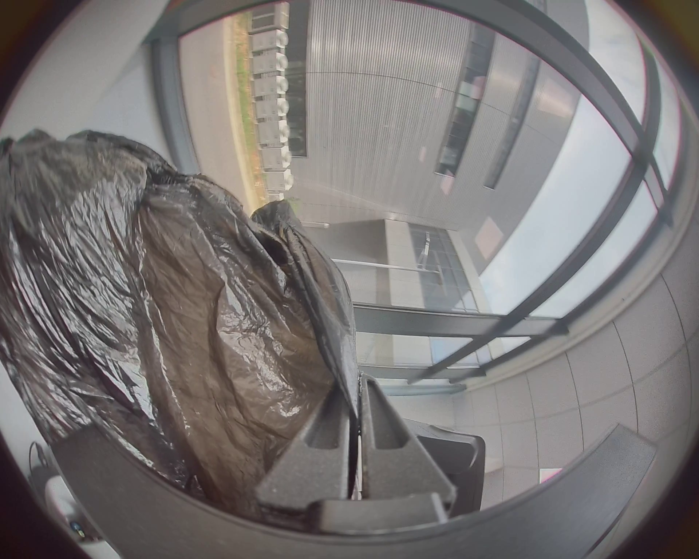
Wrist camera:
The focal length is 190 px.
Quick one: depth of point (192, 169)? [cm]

56.2cm

